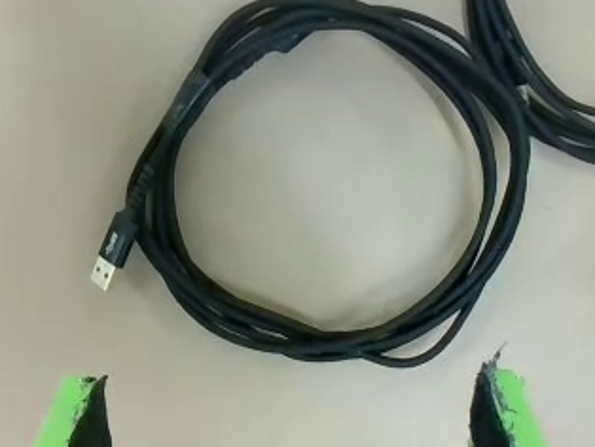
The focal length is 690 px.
Question: depth of the surface at (143, 82)
(in centimeters) A rough figure will do.
Answer: 30

Question: how far the surface at (207, 108) from the surface at (539, 2)
(in centimeters) A rough figure will do.
Answer: 17

Question: Distance between the surface at (143, 82) and the surface at (120, 203) please
(in centimeters) A rough figure will do.
Answer: 6

Question: How far does the surface at (539, 2) lie from the point of view of this shot? (in centimeters) A rough figure will do.
Answer: 31

Question: Tell me how far into the scene the surface at (546, 44) sits, measured from the camera. (in centimeters) A rough figure will do.
Answer: 31

